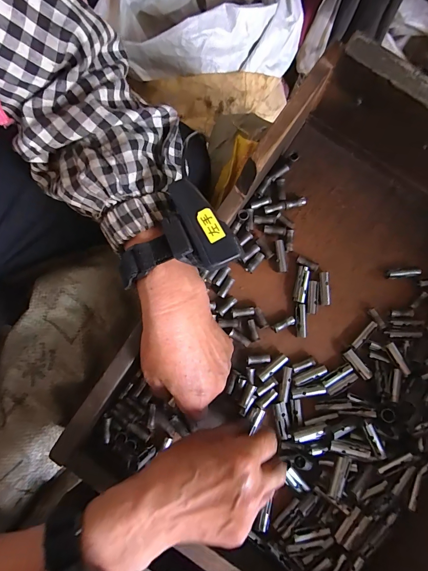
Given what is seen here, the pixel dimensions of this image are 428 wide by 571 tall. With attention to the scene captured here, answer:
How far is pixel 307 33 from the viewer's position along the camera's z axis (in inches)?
27.91

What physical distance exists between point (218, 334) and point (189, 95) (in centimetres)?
47.1

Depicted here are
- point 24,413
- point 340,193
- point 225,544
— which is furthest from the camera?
point 340,193

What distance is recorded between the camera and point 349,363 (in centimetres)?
34.0

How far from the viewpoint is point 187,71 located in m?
0.527

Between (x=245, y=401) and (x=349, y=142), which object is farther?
(x=349, y=142)

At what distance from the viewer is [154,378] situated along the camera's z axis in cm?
26.7

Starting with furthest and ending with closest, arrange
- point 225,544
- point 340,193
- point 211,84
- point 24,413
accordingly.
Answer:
point 211,84 > point 340,193 > point 24,413 > point 225,544

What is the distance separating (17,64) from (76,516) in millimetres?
307

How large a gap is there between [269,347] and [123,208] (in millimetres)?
212

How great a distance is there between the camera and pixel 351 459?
314 mm

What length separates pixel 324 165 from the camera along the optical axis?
0.379 m

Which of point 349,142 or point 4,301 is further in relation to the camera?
point 4,301

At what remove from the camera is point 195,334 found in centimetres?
25.3

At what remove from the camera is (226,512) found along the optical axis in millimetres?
228

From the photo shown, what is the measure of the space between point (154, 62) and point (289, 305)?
459mm

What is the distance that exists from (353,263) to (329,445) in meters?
0.197

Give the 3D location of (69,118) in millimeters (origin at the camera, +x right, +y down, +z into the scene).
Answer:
(-107, -123, 231)

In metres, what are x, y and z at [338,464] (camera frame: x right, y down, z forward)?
(0.122, 0.176, 0.310)

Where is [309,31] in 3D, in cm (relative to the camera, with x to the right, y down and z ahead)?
(21.3, -56.5, 70.4)

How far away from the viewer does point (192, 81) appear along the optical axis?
538 millimetres

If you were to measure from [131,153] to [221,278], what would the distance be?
0.158 meters
